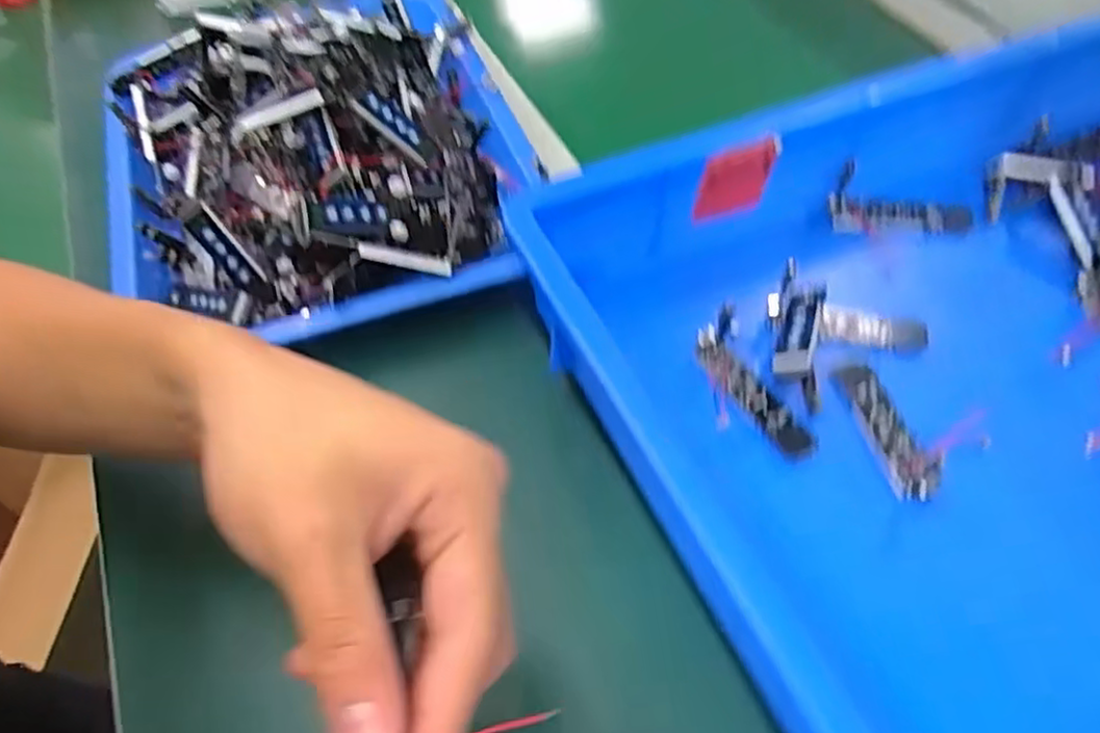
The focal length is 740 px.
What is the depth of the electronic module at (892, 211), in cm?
42.6
